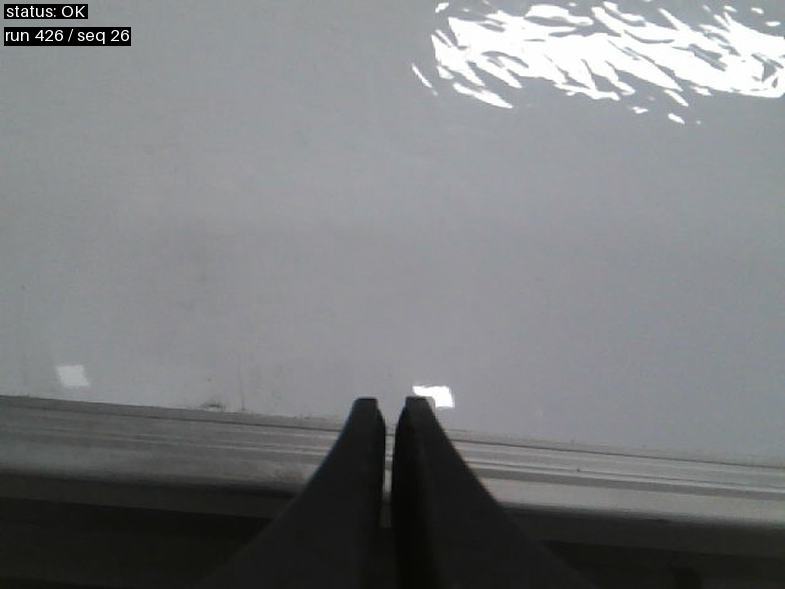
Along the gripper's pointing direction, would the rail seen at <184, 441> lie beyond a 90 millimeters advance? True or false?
false
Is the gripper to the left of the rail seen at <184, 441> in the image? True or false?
false
